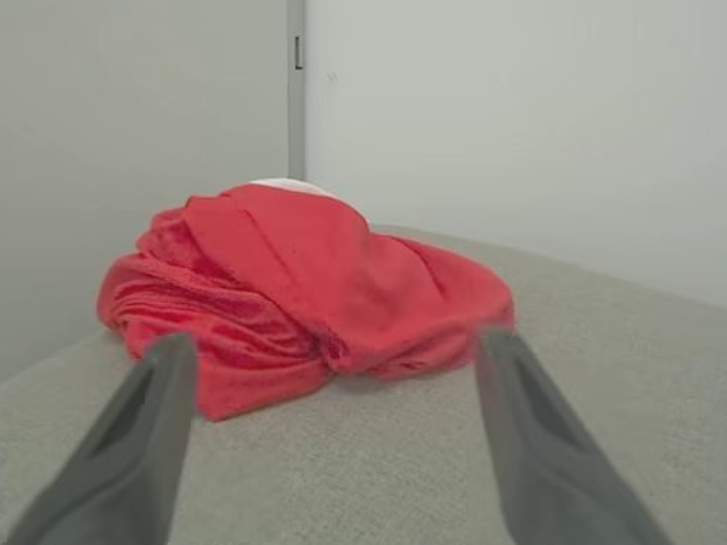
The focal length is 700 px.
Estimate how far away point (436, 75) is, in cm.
75.6
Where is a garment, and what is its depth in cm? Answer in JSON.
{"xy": [301, 294], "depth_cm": 35.7}
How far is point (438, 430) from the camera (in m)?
0.34
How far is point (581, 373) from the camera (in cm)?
39.5
